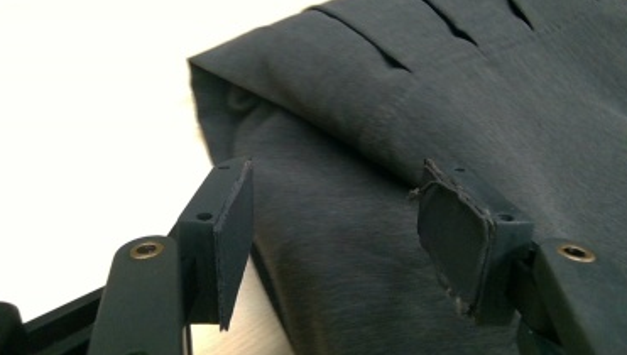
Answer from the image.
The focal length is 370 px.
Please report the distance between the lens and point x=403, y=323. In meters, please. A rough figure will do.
The camera is 0.12 meters from point x=403, y=323.
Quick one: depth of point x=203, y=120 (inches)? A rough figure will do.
7 inches from the camera.
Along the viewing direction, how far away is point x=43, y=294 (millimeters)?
Depth: 140 millimeters.
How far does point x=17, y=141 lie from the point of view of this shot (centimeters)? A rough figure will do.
Depth: 17 centimeters.
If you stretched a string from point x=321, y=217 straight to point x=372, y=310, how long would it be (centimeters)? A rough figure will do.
Estimated: 4 centimeters.
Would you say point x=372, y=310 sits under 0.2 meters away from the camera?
Yes
